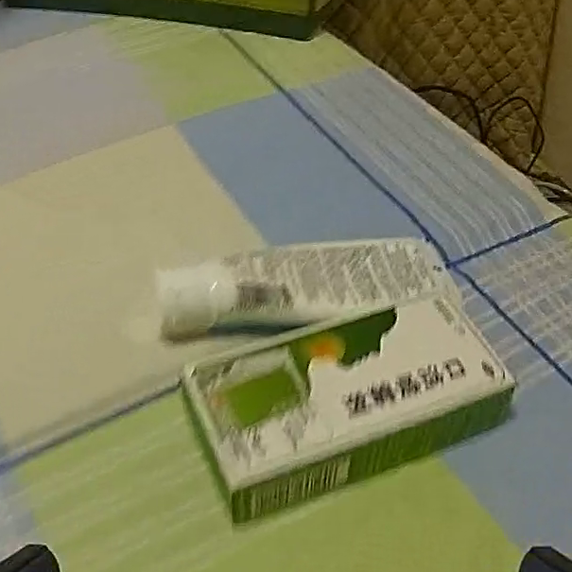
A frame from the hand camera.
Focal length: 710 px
(1) When you look at this picture and think about how far things are from the camera, which would you say is nearer, the small green-and-white carton at x=301, y=415 or the white tube at x=274, y=286?
Solution: small green-and-white carton
(2) How wide does the hand have to open to take the small green-and-white carton at x=301, y=415, in cm?
Solution: 5.7
(3) What is the distance between the small green-and-white carton at x=301, y=415 and the white tube at x=274, y=286, measured point to point, in cm?
Solution: 7.1
